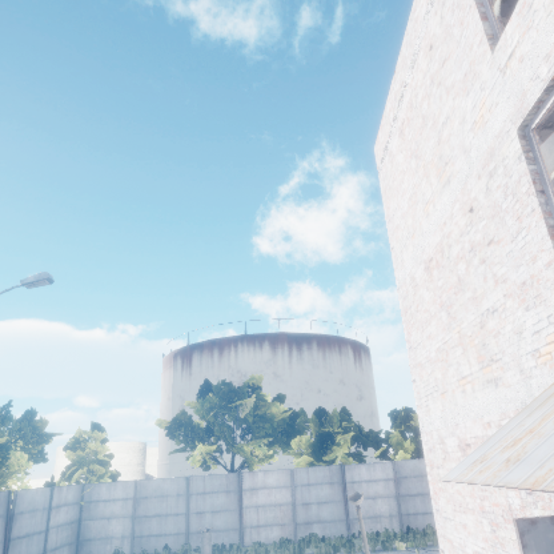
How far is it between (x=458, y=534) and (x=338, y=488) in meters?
17.3

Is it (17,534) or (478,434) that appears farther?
(17,534)

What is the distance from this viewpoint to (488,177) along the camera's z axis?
19.6 feet

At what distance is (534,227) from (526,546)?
11.1 ft

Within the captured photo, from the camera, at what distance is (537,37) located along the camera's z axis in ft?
15.7

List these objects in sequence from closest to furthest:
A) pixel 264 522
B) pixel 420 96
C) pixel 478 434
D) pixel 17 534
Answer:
pixel 478 434, pixel 420 96, pixel 17 534, pixel 264 522

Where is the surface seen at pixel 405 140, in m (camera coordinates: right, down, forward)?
(2.95, -3.06, 9.70)

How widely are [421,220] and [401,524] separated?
2024 cm

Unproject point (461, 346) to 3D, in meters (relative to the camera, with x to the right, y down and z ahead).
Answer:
(3.17, 1.21, 7.05)

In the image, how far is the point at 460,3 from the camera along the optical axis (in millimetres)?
6718

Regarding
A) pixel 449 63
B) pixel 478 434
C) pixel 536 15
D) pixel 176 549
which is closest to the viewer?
pixel 536 15

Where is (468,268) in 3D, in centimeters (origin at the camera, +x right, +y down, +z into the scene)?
(309, -12, 670)

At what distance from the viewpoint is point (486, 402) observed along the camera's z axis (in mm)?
6198

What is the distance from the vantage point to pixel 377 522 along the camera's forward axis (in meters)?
22.3

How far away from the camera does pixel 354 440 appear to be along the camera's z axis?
29705 millimetres

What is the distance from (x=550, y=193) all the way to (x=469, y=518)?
5552mm

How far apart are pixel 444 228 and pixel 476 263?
1382 millimetres

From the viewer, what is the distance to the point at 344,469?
2347 centimetres

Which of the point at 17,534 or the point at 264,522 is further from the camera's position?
the point at 264,522

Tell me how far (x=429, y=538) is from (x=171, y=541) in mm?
13379

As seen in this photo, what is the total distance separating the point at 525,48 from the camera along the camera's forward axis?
502 centimetres

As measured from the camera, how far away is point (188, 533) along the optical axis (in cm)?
2242

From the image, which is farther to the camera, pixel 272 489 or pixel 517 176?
pixel 272 489
